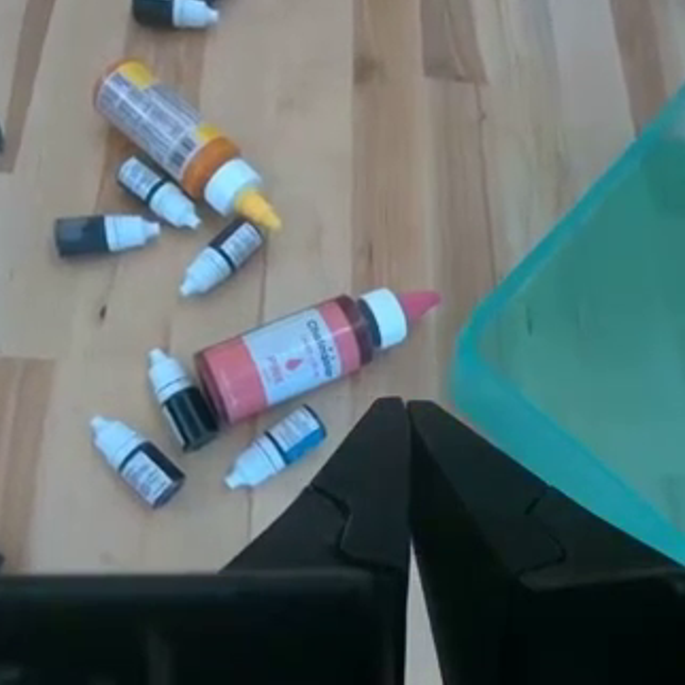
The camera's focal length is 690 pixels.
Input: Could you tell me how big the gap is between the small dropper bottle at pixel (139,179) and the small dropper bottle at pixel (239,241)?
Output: Roughly 14 mm
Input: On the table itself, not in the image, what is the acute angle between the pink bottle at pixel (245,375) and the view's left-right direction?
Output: Roughly 26°
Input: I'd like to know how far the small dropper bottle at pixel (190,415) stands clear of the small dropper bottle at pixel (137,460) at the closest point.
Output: Roughly 10 mm
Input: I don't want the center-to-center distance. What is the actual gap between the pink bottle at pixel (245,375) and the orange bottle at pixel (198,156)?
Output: Roughly 51 mm
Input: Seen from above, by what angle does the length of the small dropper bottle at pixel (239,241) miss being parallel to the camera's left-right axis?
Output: Roughly 52°
